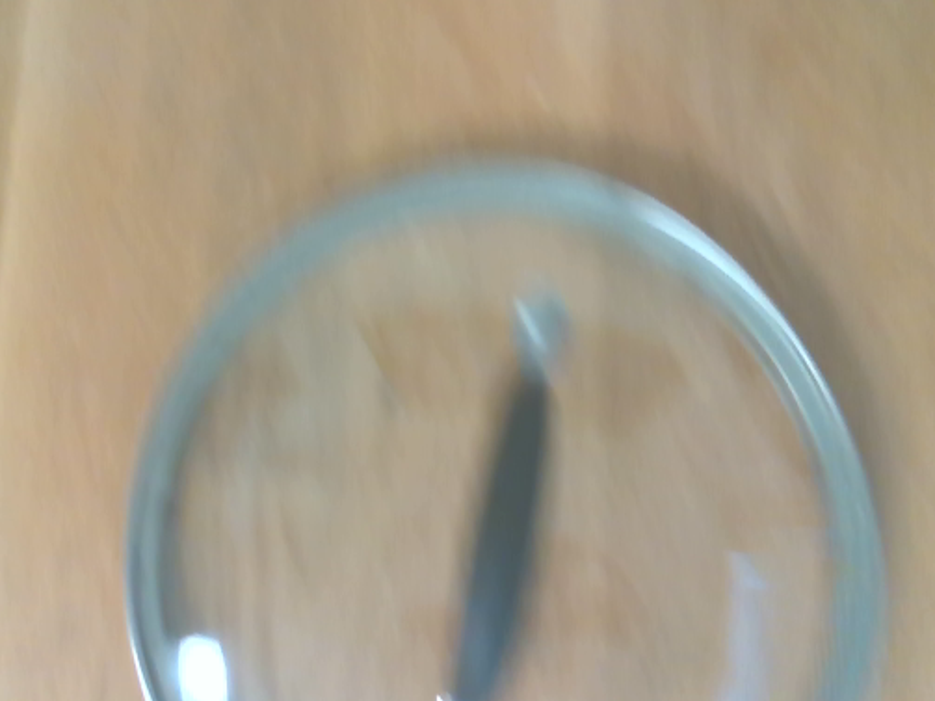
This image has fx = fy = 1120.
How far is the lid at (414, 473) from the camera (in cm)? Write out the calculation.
Real size ≈ 17.6 cm
Endpoints: (138, 473), (863, 473)
Apparent size = 863 − 138 = 725 px
Distance from the camera = focal length × real size / apparent size = 1120 × 17.6 / 725 = 27.2 cm
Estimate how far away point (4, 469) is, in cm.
27.9
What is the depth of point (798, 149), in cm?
28.9
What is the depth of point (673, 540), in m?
0.273
